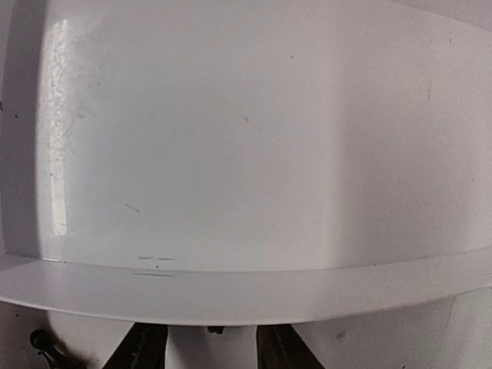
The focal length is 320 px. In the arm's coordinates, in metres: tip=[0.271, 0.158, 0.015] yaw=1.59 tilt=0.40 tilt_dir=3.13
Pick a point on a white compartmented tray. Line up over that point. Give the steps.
White compartmented tray: pixel (244, 129)
Going straight down, the gripper lands at: (209, 317)
Gap right in the picture ≈ 0.012 m
Gap up in the picture ≈ 0.061 m
Picture right, in the arm's axes = (cos(yaw), sin(yaw)) = (cos(1.59), sin(1.59)) = (-0.019, 1.000)
Picture up, in the arm's axes = (-sin(yaw), cos(yaw)) = (-1.000, -0.019)
Move = gap right × picture right + gap up × picture up = 0.012 × (-0.019, 1.000) + 0.061 × (-1.000, -0.019) = (-0.061, 0.011) m
New position = tip + move = (0.271, 0.158) + (-0.061, 0.011) = (0.210, 0.169) m
Length of the move = √((-0.061)² + 0.011²) = 0.062 m
Already lined up (within 0.02 m)? 0.062 ≥ 0.02, so no
